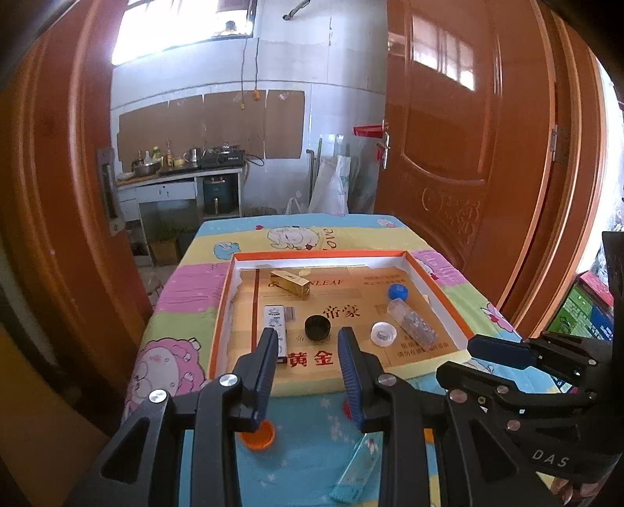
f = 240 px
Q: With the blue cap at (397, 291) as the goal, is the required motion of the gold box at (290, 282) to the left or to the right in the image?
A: Right.
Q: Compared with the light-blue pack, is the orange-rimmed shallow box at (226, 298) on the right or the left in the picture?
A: Left.
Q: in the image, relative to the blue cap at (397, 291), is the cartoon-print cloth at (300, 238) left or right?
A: Left.
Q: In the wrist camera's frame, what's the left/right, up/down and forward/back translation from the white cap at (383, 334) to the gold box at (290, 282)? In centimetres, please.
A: 11.3 cm left, 5.9 cm up and 6.6 cm forward.
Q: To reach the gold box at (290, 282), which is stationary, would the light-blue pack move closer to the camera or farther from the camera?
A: Farther.
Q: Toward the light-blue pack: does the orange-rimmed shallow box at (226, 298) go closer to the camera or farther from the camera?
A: Closer.
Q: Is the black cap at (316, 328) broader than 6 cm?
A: No.
